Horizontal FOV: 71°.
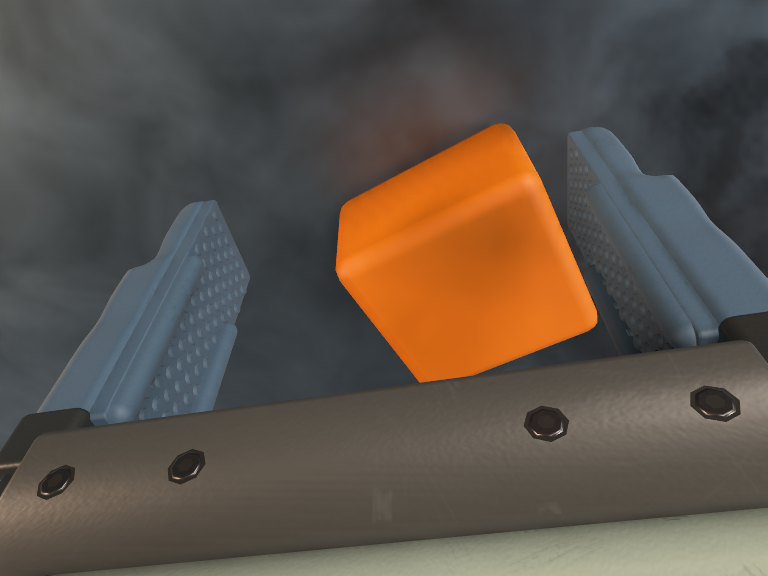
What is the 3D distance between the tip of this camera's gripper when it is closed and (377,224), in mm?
38

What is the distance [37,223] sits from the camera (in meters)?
0.225

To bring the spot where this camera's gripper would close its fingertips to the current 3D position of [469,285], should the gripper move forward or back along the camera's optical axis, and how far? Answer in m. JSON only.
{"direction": "forward", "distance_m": 0.035}

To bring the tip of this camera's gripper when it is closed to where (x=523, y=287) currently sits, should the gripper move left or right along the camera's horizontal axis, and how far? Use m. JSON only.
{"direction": "right", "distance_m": 0.046}

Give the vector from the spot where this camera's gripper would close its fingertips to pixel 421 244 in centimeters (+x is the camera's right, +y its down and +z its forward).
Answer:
(0.9, 0.7, 2.4)

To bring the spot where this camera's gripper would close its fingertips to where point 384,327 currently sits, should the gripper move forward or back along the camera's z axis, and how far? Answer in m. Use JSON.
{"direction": "forward", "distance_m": 0.047}

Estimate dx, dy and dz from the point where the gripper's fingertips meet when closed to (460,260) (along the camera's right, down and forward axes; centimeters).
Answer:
(2.3, 1.2, 2.8)

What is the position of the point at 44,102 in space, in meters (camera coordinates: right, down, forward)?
(-0.122, -0.067, 0.194)

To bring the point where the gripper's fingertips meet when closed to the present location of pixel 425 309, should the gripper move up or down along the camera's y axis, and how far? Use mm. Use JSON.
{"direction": "down", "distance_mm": 29}

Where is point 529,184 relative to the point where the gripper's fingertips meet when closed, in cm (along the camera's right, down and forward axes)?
(4.2, -1.0, 1.3)

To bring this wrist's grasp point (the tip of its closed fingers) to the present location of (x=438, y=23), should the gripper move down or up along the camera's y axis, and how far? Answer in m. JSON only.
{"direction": "up", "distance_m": 0.067}

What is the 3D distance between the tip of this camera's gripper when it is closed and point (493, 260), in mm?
46

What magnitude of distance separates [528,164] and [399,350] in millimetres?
82

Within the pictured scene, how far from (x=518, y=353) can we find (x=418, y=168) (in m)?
0.080

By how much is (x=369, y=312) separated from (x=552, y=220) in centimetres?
7.0

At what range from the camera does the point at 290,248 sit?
23.5cm

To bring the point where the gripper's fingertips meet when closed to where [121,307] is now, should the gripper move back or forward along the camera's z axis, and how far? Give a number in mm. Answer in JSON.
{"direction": "back", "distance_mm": 37}

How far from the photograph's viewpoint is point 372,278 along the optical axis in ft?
0.604

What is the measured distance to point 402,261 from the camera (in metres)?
0.180

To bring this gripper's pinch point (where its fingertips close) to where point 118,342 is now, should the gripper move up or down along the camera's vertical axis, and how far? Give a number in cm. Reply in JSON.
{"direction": "down", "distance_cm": 3.2}
